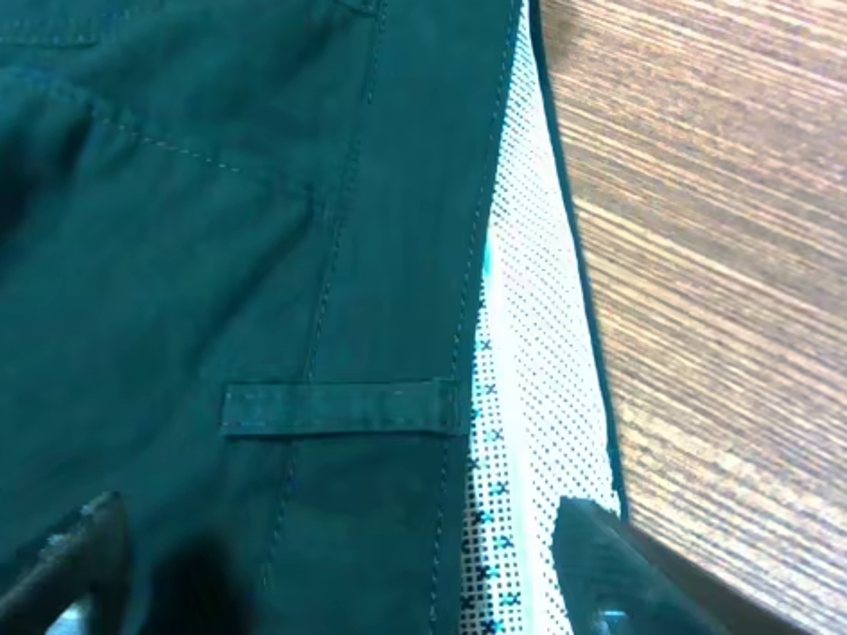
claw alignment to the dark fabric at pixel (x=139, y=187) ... Left: 5 cm, up: 4 cm.
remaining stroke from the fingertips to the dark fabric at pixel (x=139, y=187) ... 7 cm.
